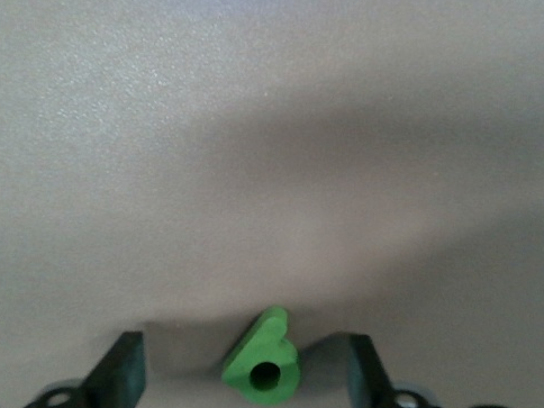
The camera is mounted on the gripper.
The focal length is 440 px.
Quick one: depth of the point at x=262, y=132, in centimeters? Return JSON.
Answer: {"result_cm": 14.1}
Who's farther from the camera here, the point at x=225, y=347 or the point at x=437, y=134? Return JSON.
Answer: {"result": "point at x=225, y=347"}
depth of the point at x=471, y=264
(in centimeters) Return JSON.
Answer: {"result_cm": 14.6}
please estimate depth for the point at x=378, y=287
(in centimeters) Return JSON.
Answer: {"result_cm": 15.0}
